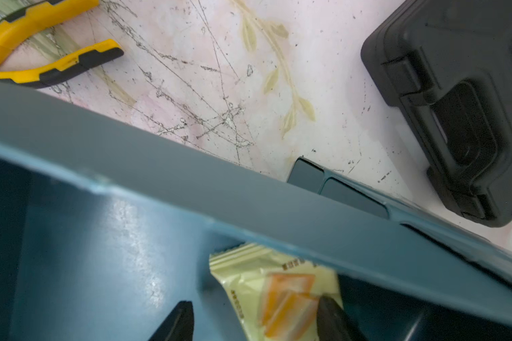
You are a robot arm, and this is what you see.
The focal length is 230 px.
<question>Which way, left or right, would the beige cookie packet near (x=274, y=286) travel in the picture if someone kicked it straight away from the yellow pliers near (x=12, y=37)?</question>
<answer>right</answer>
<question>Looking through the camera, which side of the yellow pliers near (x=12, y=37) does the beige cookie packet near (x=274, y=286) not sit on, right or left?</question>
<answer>left</answer>
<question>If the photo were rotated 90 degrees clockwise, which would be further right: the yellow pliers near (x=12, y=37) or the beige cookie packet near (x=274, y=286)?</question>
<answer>the yellow pliers</answer>
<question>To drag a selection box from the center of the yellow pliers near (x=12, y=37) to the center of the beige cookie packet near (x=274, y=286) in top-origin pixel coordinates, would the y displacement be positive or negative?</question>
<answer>positive</answer>
